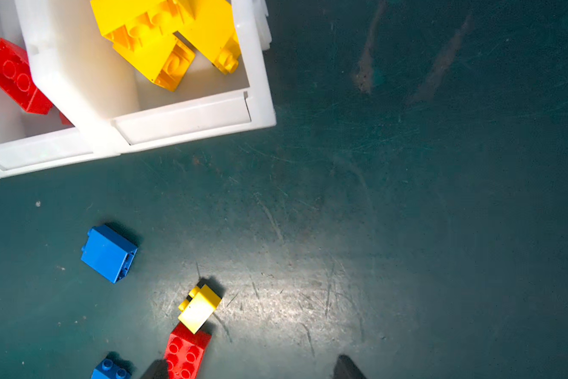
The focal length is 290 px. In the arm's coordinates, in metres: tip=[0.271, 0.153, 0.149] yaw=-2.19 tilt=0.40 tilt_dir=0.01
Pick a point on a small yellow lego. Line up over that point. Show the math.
Small yellow lego: at (201, 302)
Going straight down, the gripper lands at: (282, 255)
Offset right in the picture: about -0.064 m
Offset up in the picture: about -0.037 m
Picture right, in the arm's axes = (cos(yaw), sin(yaw)) = (cos(-2.19), sin(-2.19)) = (-0.580, -0.814)
Picture up, in the arm's axes = (-sin(yaw), cos(yaw)) = (0.814, -0.580)
Move = offset right * picture right + offset up * picture up = -0.064 * (-0.580, -0.814) + (-0.037) * (0.814, -0.580) = (0.007, 0.074) m
Target = tip + move = (0.271, 0.153) + (0.007, 0.074) = (0.278, 0.227) m
Length of the move = sqrt(0.007^2 + 0.074^2) = 0.074 m
Lined up to begin with (within 0.02 m)? 0.074 >= 0.02, so no
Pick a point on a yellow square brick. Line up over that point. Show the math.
Yellow square brick: at (162, 60)
Going straight down, the gripper lands at: (282, 255)
Offset right in the picture: about -0.076 m
Offset up in the picture: about 0.130 m
Picture right, in the arm's axes = (cos(yaw), sin(yaw)) = (cos(-2.19), sin(-2.19)) = (-0.580, -0.814)
Picture up, in the arm's axes = (-sin(yaw), cos(yaw)) = (0.814, -0.580)
Move = offset right * picture right + offset up * picture up = -0.076 * (-0.580, -0.814) + 0.130 * (0.814, -0.580) = (0.150, -0.014) m
Target = tip + move = (0.271, 0.153) + (0.150, -0.014) = (0.421, 0.139) m
Length of the move = sqrt(0.150^2 + (-0.014)^2) = 0.151 m
Lined up to begin with (within 0.02 m)? 0.151 >= 0.02, so no
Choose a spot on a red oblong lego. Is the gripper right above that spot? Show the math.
Red oblong lego: at (8, 71)
Going straight down, the gripper lands at: (282, 255)
Offset right in the picture: about -0.218 m
Offset up in the picture: about 0.136 m
Picture right, in the arm's axes = (cos(yaw), sin(yaw)) = (cos(-2.19), sin(-2.19)) = (-0.580, -0.814)
Picture up, in the arm's axes = (-sin(yaw), cos(yaw)) = (0.814, -0.580)
Move = offset right * picture right + offset up * picture up = -0.218 * (-0.580, -0.814) + 0.136 * (0.814, -0.580) = (0.237, 0.099) m
Target = tip + move = (0.271, 0.153) + (0.237, 0.099) = (0.508, 0.252) m
Length of the move = sqrt(0.237^2 + 0.099^2) = 0.257 m
Lined up (within 0.02 m)? 0.257 >= 0.02, so no
